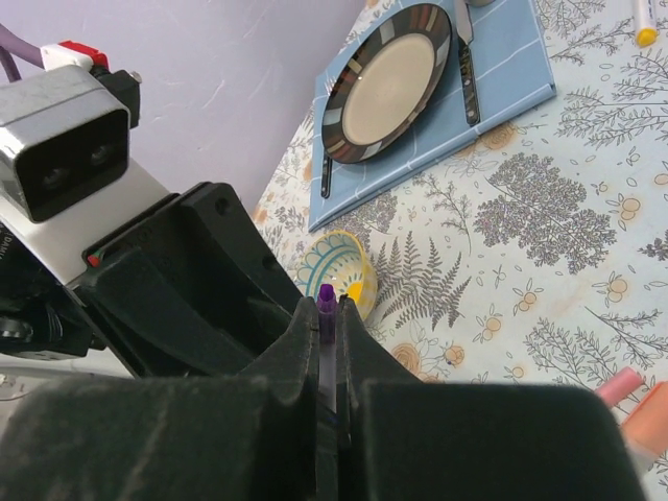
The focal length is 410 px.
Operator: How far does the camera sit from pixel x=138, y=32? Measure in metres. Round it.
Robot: The distance from the camera to pixel x=138, y=32 is 0.60 metres.
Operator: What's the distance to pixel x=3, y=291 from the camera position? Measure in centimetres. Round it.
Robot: Pixel x=3, y=291 is at a depth of 19 centimetres.
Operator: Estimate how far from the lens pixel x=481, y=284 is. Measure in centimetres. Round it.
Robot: The estimated depth of pixel x=481, y=284 from the camera is 36 centimetres.
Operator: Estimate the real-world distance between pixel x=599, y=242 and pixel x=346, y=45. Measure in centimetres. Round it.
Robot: The distance from pixel x=599, y=242 to pixel x=346, y=45 is 56 centimetres.
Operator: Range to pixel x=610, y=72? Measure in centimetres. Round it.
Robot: Pixel x=610, y=72 sits 33 centimetres from the camera.
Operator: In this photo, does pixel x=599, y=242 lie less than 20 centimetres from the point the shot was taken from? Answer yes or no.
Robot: no
